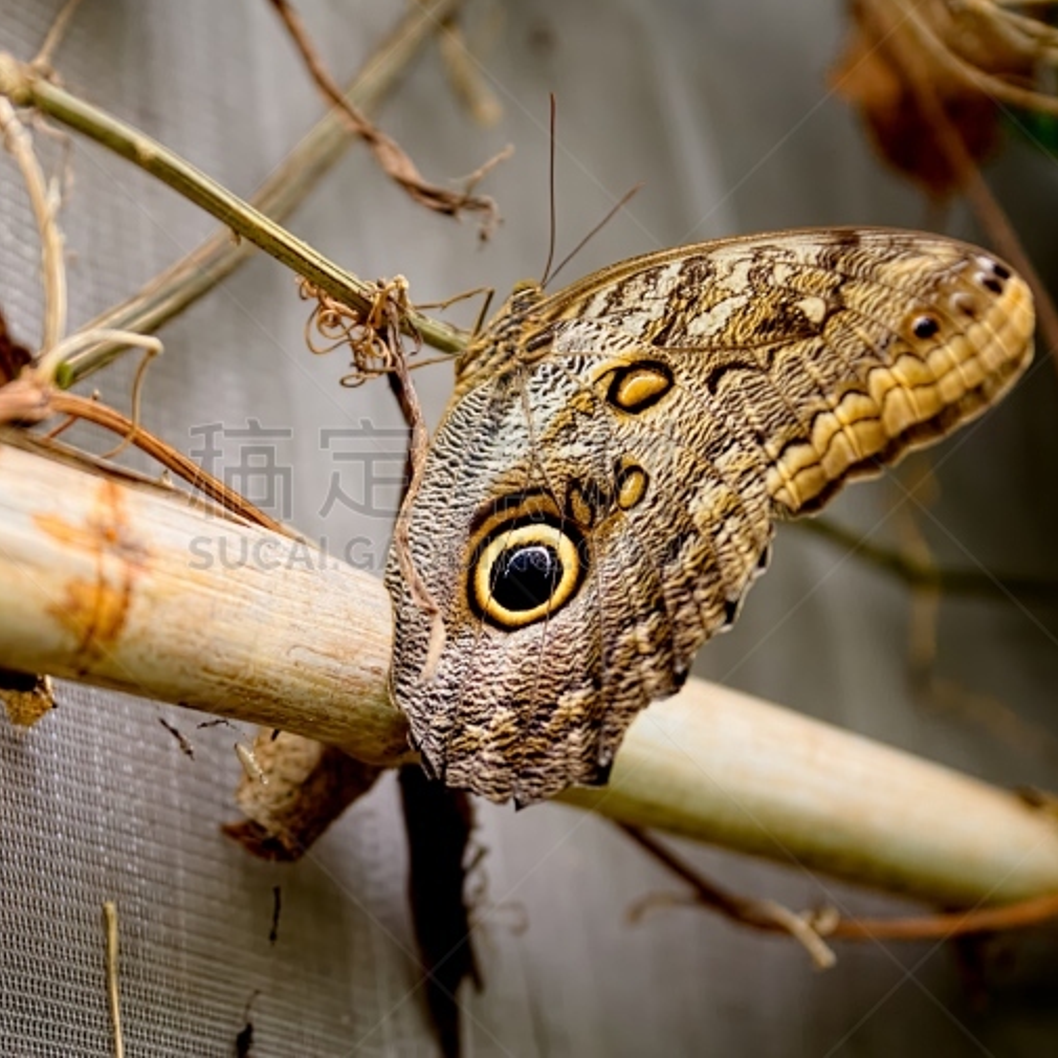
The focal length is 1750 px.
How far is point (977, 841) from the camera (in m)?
0.25
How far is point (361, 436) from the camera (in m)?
0.28
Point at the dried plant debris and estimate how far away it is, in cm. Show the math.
Location: (441, 895)
Opposite edges: (420, 767), (453, 1056)
Apparent size = √((453 - 420)² + (1056 - 767)²) = 291 px
Actual size ≈ 4.0 cm
Depth = focal length · actual size / apparent size = 1750 · 4.0 / 291 = 24.1 cm
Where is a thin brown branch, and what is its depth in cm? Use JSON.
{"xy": [862, 924], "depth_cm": 25.4}
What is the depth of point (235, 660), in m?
0.18
